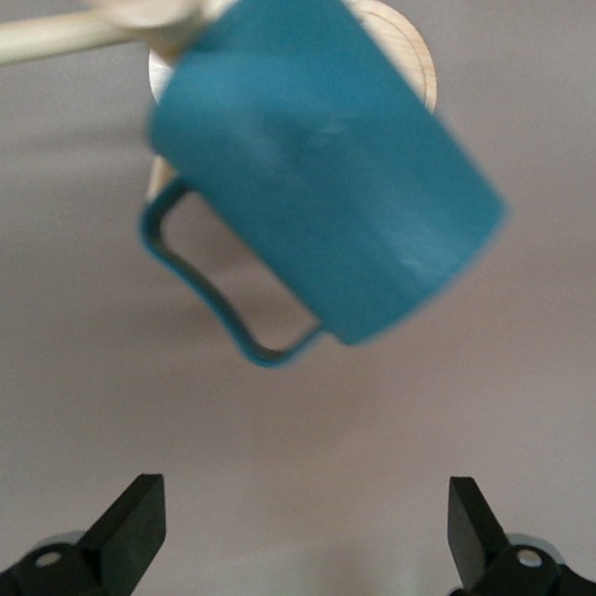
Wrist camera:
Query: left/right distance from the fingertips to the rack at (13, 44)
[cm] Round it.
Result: 7cm left
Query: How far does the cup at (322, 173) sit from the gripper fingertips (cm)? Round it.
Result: 10cm
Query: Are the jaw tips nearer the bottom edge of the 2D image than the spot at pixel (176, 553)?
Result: no
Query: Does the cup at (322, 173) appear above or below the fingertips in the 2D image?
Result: above
